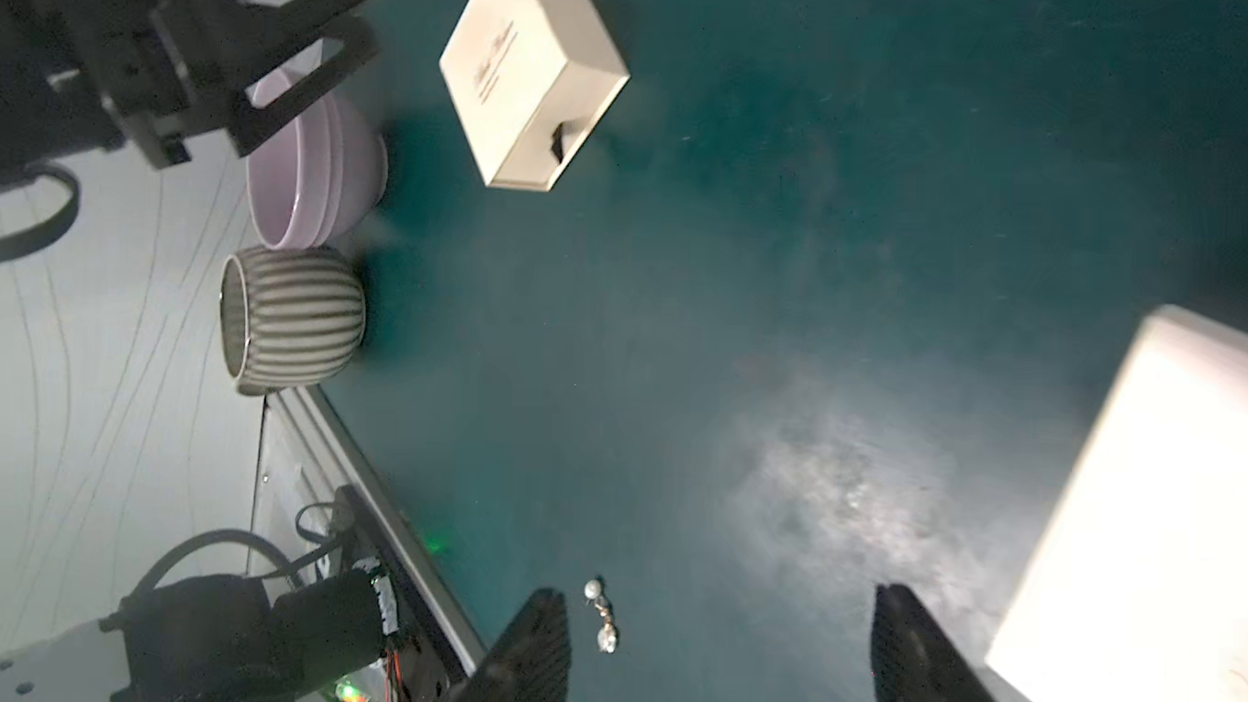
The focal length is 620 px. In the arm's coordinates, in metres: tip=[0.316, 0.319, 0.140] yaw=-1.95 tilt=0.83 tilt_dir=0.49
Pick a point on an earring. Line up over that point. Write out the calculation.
Earring: pixel (595, 588)
Where the gripper would land: (963, 466)
Offset right in the image ≈ -0.174 m
Offset up in the image ≈ -0.084 m
Image right, in the arm's axes = (cos(yaw), sin(yaw)) = (cos(-1.95), sin(-1.95)) = (-0.370, -0.929)
Image up, in the arm's axes = (-sin(yaw), cos(yaw)) = (0.929, -0.370)
Move = offset right × image right + offset up × image up = -0.174 × (-0.370, -0.929) + (-0.084) × (0.929, -0.370) = (-0.014, 0.193) m
Target = tip + move = (0.316, 0.319) + (-0.014, 0.193) = (0.302, 0.512) m
Distance to move = √((-0.014)² + 0.193²) = 0.194 m
Lined up before the move (within 0.02 m)? 0.194 ≥ 0.02, so no
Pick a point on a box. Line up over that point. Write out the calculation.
Box: pixel (534, 68)
Where the gripper would land: (963, 466)
Offset right in the image ≈ -0.173 m
Offset up in the image ≈ 0.146 m
Image right, in the arm's axes = (cos(yaw), sin(yaw)) = (cos(-1.95), sin(-1.95)) = (-0.370, -0.929)
Image up, in the arm's axes = (-sin(yaw), cos(yaw)) = (0.929, -0.370)
Move = offset right × image right + offset up × image up = -0.173 × (-0.370, -0.929) + 0.146 × (0.929, -0.370) = (0.200, 0.107) m
Target = tip + move = (0.316, 0.319) + (0.200, 0.107) = (0.516, 0.426) m
Distance to move = √(0.200² + 0.107²) = 0.227 m
Lined up before the move (within 0.02 m)? 0.227 ≥ 0.02, so no
